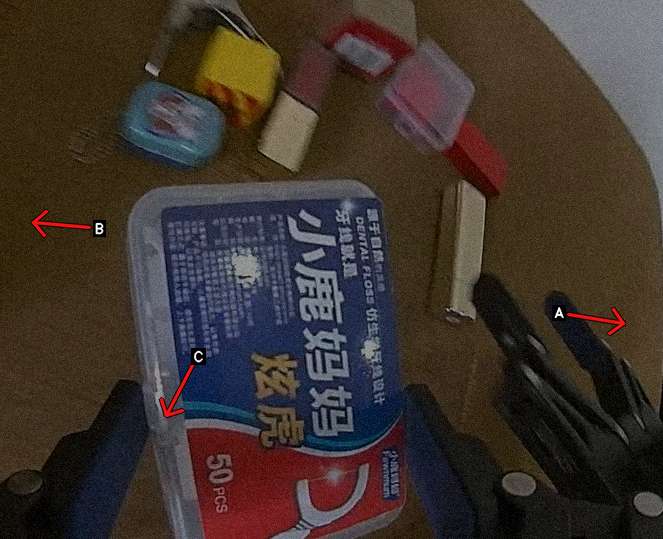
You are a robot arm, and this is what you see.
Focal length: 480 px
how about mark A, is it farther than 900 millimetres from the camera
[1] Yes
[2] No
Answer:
2
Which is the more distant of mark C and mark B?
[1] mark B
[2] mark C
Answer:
1
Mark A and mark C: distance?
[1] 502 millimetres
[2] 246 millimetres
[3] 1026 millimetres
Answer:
1
